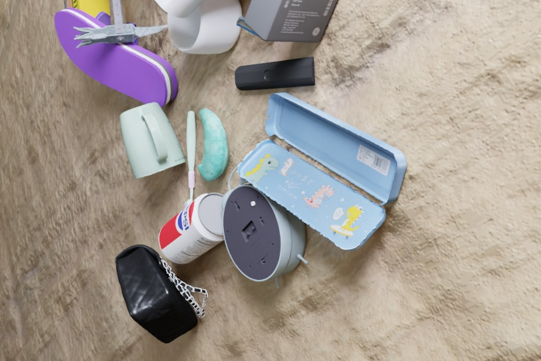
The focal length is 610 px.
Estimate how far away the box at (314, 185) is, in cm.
68.9
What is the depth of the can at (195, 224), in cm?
88.7
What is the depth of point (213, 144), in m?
0.855
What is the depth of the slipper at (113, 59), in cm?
102.7
